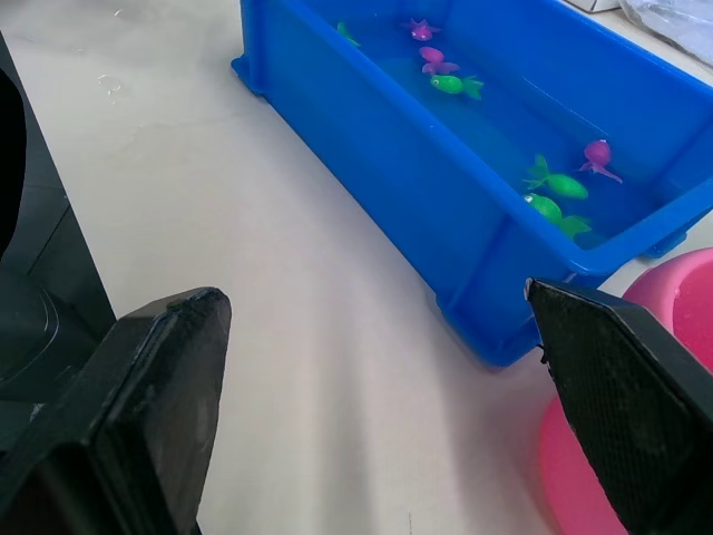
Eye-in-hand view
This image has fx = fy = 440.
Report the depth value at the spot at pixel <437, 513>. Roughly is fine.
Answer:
Roughly 0.17m from the viewpoint.
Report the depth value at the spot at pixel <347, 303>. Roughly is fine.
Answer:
Roughly 0.22m from the viewpoint.
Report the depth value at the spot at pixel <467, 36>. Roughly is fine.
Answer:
Roughly 0.38m from the viewpoint.
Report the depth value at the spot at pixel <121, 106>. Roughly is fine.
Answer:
Roughly 0.29m from the viewpoint.
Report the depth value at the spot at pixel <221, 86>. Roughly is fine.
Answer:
Roughly 0.32m from the viewpoint.
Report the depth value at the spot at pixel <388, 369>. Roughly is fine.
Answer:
Roughly 0.21m from the viewpoint.
